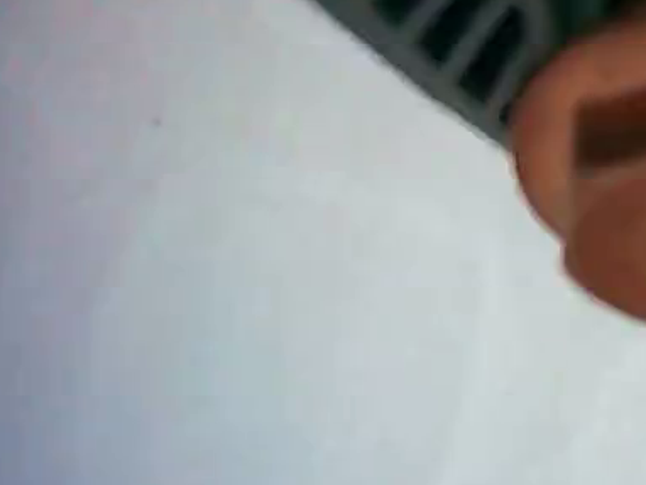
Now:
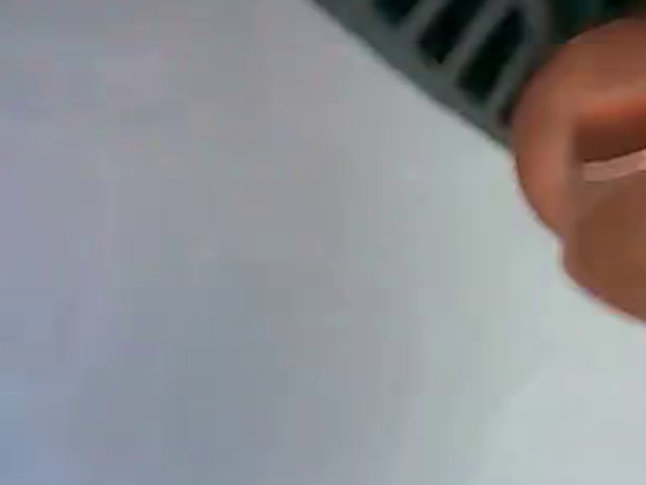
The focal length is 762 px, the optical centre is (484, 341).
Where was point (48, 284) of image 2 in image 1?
[110, 182]
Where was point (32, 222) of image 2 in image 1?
[67, 101]
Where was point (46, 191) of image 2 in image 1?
[71, 56]
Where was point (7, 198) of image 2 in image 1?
[28, 73]
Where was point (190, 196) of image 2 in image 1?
[249, 35]
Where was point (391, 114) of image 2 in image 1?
out of view
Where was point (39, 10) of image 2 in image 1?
out of view
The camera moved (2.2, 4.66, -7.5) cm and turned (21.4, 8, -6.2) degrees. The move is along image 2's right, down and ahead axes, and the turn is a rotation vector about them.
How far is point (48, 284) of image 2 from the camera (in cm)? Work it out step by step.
Match in image 1: (110, 182)
Lens distortion: small
With the camera's turn undone = (110, 182) rotated by (-21.4, -8, 6.2) degrees = (-19, 420)
Disparity in y = 420 - 284 = 136 px
Pixels from centre = 420 - 341 = 79 px
Depth = (focal length * move down - pixels from centre * move ahead) / disparity = (762 * 4.66 - 79 * (-7.5)) / 136 = (3550.92 - (-592.5)) / 136 = 4143.42 / 136 = 30.5 cm
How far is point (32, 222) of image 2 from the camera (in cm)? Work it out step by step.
Match in image 1: (67, 101)
Lens distortion: small
With the camera's turn undone = (67, 101) rotated by (-21.4, -8, 6.2) degrees = (-39, 335)
Disparity in y = 335 - 222 = 113 px
Pixels from centre = 335 - 341 = -6 px
Depth = (focal length * move down - pixels from centre * move ahead) / disparity = (762 * 4.66 - (-6) * (-7.5)) / 113 = (3550.92 - 45) / 113 = 3505.92 / 113 = 31.0 cm
